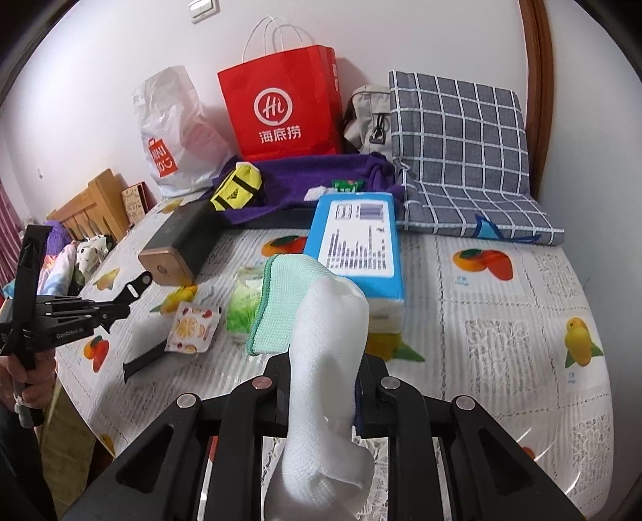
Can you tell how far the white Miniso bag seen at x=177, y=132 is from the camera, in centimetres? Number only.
39.4
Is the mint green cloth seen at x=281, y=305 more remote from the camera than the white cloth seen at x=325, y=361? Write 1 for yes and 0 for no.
1
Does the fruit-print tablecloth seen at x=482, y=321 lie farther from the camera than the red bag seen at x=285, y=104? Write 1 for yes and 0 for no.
0
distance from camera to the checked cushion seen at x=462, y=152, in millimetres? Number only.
338
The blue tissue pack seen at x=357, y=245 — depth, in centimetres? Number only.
22.0
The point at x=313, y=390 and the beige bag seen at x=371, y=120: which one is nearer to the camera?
point at x=313, y=390
